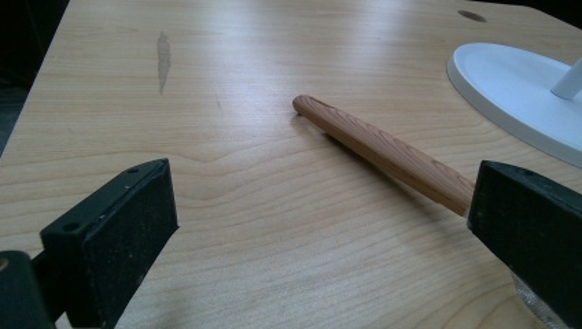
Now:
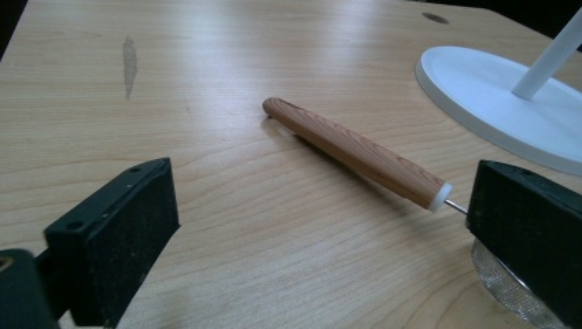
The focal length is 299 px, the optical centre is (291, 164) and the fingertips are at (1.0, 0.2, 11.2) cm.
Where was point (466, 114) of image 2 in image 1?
[504, 115]
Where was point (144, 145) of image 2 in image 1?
[176, 139]
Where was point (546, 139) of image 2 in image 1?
out of view
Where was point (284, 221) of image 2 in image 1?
[313, 220]
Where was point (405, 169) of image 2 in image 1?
[440, 173]
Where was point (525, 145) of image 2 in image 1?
[573, 151]
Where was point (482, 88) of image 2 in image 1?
[520, 88]
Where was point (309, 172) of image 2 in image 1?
[339, 171]
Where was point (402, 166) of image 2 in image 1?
[437, 170]
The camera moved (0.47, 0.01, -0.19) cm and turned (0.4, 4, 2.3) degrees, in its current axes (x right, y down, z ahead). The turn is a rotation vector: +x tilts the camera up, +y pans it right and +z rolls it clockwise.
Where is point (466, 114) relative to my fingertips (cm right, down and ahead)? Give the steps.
Same point in image 1: (504, 115)
Lens distortion: small
Corrected for the turn = (504, 115) rotated by (-0.4, -4, -2.3) degrees = (472, 112)
Shift in x = 472 − 466 = 6 px, too small to triangulate
Depth by eye ≈ 24.8 cm
Right of the camera = (x − centre x) × depth ÷ focal length = (466 − 291) × 24.8 ÷ 299 = 14.5 cm
Down from the camera = (y − centre y) × depth ÷ focal length = (114 − 164) × 24.8 ÷ 299 = -4.1 cm
Offset = (right, down, depth) − fingertips = (14.5, -4.1, 24.8) − (1.0, 0.2, 11.2) = (13.5, -4.3, 13.6) cm
Between the fingers? no
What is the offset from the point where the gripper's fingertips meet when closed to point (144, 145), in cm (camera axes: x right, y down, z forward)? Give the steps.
Same point in image 1: (176, 139)
Lens distortion: small
Corrected for the turn = (176, 139) rotated by (-0.4, -4, -2.3) degrees = (150, 146)
Shift in x = 150 − 144 = 6 px, too small to triangulate
Depth by eye ≈ 16.3 cm
Right of the camera = (x − centre x) × depth ÷ focal length = (144 − 291) × 16.3 ÷ 299 = -8.0 cm
Down from the camera = (y − centre y) × depth ÷ focal length = (145 − 164) × 16.3 ÷ 299 = -1.0 cm
Offset = (right, down, depth) − fingertips = (-8.0, -1.0, 16.3) − (1.0, 0.2, 11.2) = (-9.0, -1.2, 5.1) cm
Between the fingers? no
